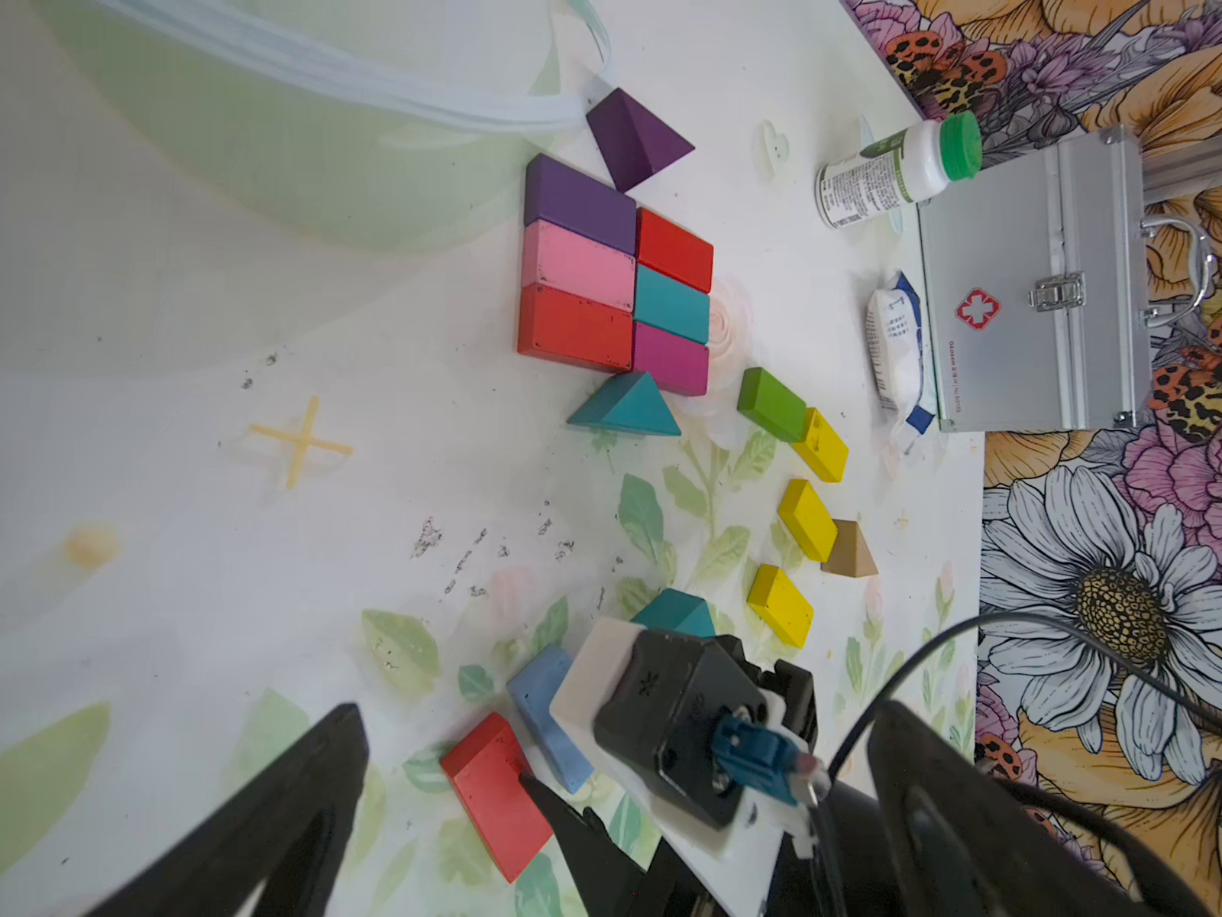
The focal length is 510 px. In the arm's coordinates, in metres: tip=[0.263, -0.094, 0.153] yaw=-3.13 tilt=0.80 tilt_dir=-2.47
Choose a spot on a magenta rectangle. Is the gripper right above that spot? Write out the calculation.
Magenta rectangle: pixel (673, 358)
Where the gripper would land: (395, 573)
Offset right in the image ≈ 0.149 m
Offset up in the image ≈ 0.095 m
Image right, in the arm's axes = (cos(yaw), sin(yaw)) = (cos(-3.13), sin(-3.13)) = (-1.000, -0.012)
Image up, in the arm's axes = (-sin(yaw), cos(yaw)) = (0.012, -1.000)
Move = offset right × image right + offset up × image up = 0.149 × (-1.000, -0.012) + 0.095 × (0.012, -1.000) = (-0.148, -0.097) m
Goal = tip + move = (0.263, -0.094) + (-0.148, -0.097) = (0.115, -0.191) m
Length of the move = √((-0.148)² + (-0.097)²) = 0.177 m
Lined up (within 0.02 m)? 0.177 ≥ 0.02, so no
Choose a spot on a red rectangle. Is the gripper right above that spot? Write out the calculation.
Red rectangle: pixel (571, 329)
Where the gripper would land: (395, 573)
Offset right in the image ≈ 0.079 m
Offset up in the image ≈ 0.101 m
Image right, in the arm's axes = (cos(yaw), sin(yaw)) = (cos(-3.13), sin(-3.13)) = (-1.000, -0.012)
Image up, in the arm's axes = (-sin(yaw), cos(yaw)) = (0.012, -1.000)
Move = offset right × image right + offset up × image up = 0.079 × (-1.000, -0.012) + 0.101 × (0.012, -1.000) = (-0.078, -0.102) m
Goal = tip + move = (0.263, -0.094) + (-0.078, -0.102) = (0.185, -0.196) m
Length of the move = √((-0.078)² + (-0.102)²) = 0.128 m
Lined up (within 0.02 m)? 0.128 ≥ 0.02, so no
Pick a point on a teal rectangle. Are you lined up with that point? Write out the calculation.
Teal rectangle: pixel (673, 307)
Where the gripper would land: (395, 573)
Offset right in the image ≈ 0.150 m
Offset up in the image ≈ 0.122 m
Image right, in the arm's axes = (cos(yaw), sin(yaw)) = (cos(-3.13), sin(-3.13)) = (-1.000, -0.012)
Image up, in the arm's axes = (-sin(yaw), cos(yaw)) = (0.012, -1.000)
Move = offset right × image right + offset up × image up = 0.150 × (-1.000, -0.012) + 0.122 × (0.012, -1.000) = (-0.149, -0.124) m
Goal = tip + move = (0.263, -0.094) + (-0.149, -0.124) = (0.114, -0.218) m
Length of the move = √((-0.149)² + (-0.124)²) = 0.194 m
Lined up (within 0.02 m)? 0.194 ≥ 0.02, so no
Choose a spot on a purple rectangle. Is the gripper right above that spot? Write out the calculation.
Purple rectangle: pixel (566, 199)
Where the gripper would land: (395, 573)
Offset right in the image ≈ 0.078 m
Offset up in the image ≈ 0.161 m
Image right, in the arm's axes = (cos(yaw), sin(yaw)) = (cos(-3.13), sin(-3.13)) = (-1.000, -0.012)
Image up, in the arm's axes = (-sin(yaw), cos(yaw)) = (0.012, -1.000)
Move = offset right × image right + offset up × image up = 0.078 × (-1.000, -0.012) + 0.161 × (0.012, -1.000) = (-0.076, -0.162) m
Goal = tip + move = (0.263, -0.094) + (-0.076, -0.162) = (0.187, -0.256) m
Length of the move = √((-0.076)² + (-0.162)²) = 0.179 m
Lined up (within 0.02 m)? 0.179 ≥ 0.02, so no
